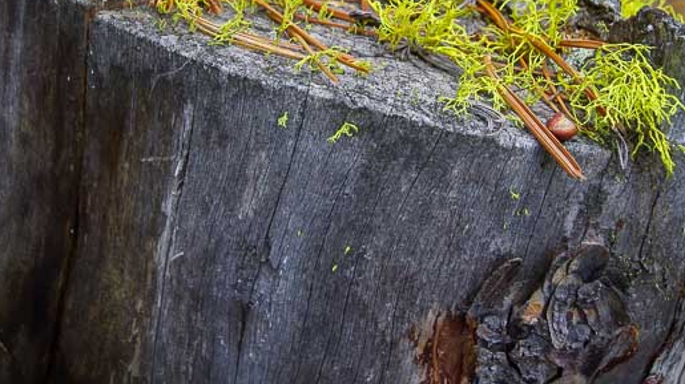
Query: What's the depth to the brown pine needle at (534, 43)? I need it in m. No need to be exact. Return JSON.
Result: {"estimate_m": 0.29}
